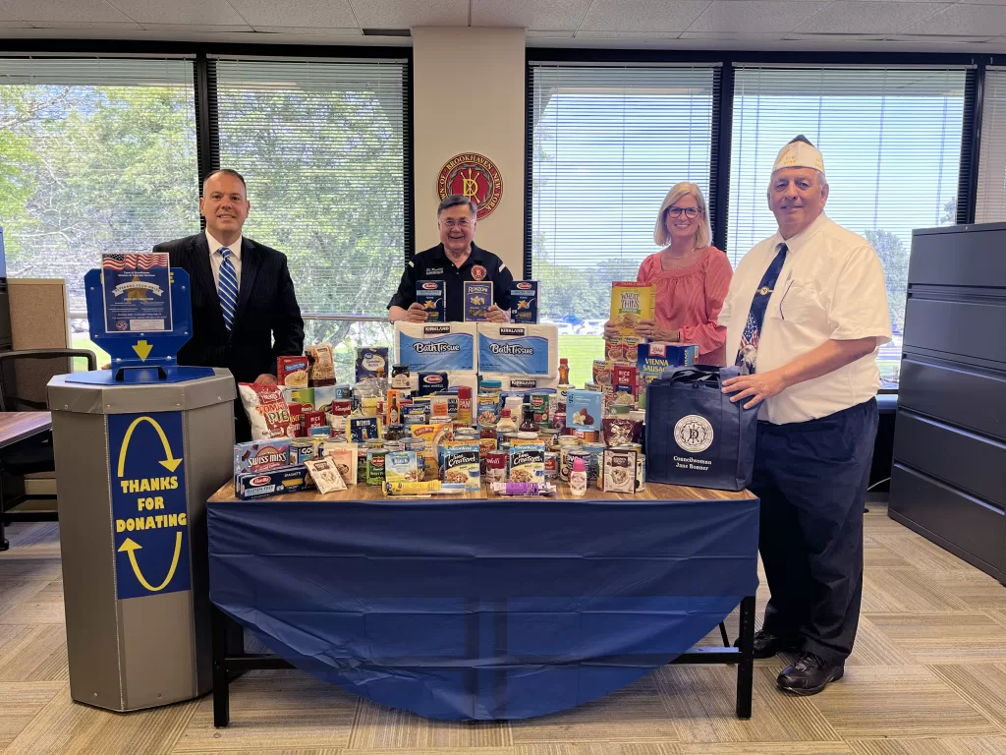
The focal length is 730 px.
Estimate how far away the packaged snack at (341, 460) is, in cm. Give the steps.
Edges: (347, 442), (347, 486)
Physical size ≈ 13.4 cm
Size in the image = 486 - 442 = 44 px
Depth = focal length * physical size / size in the image = 730 * 13.4 / 44 = 222.3 cm
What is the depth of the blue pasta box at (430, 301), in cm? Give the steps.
Edges: (430, 280), (430, 322)
Physical size ≈ 16.9 cm
Size in the image = 322 - 280 = 42 px
Depth = focal length * physical size / size in the image = 730 * 16.9 / 42 = 293.7 cm
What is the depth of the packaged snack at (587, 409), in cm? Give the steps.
Edges: (584, 389), (584, 430)
Physical size ≈ 13.5 cm
Size in the image = 430 - 389 = 41 px
Depth = focal length * physical size / size in the image = 730 * 13.5 / 41 = 240.4 cm
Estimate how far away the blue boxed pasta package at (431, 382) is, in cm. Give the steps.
Edges: (417, 383), (448, 383)
Physical size ≈ 10.9 cm
Size in the image = 448 - 417 = 31 px
Depth = focal length * physical size / size in the image = 730 * 10.9 / 31 = 256.7 cm
